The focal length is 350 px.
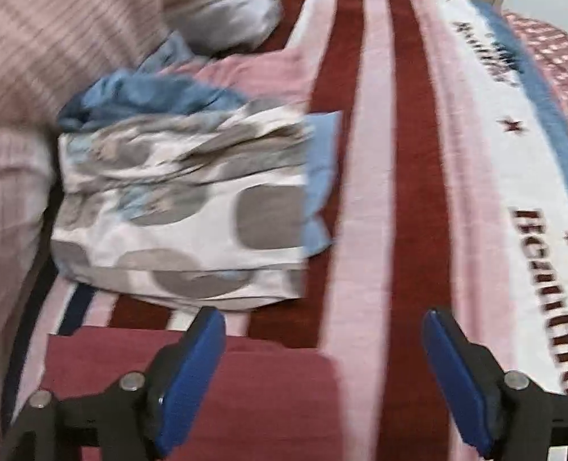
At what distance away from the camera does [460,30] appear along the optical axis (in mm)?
670

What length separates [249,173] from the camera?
34.6cm

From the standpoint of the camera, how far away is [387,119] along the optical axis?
0.490 meters

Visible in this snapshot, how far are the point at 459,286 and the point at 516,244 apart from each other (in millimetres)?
109

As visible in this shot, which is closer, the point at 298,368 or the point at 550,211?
the point at 298,368

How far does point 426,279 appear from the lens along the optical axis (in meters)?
0.348

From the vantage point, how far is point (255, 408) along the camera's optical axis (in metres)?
0.273

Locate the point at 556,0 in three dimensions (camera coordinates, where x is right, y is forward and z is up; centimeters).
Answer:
(190.2, 149.0, 167.2)

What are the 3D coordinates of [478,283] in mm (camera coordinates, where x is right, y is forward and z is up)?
(213, 340, -61)

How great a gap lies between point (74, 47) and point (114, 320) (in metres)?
0.299

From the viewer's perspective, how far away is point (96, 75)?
34.1 centimetres

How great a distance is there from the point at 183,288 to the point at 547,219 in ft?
1.537

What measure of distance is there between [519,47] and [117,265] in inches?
37.97

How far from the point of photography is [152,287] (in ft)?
1.122

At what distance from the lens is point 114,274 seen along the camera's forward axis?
0.346 meters

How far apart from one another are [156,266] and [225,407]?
0.511 ft

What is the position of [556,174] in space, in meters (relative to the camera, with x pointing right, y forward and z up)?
(0.428, 0.420, 0.087)

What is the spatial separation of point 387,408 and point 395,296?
11.6cm

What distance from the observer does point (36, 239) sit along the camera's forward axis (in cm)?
34.3

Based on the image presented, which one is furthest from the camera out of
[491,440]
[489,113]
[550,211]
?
[489,113]

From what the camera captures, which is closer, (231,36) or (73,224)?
(73,224)

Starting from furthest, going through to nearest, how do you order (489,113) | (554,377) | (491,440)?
(489,113), (554,377), (491,440)

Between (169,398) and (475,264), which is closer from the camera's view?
(169,398)
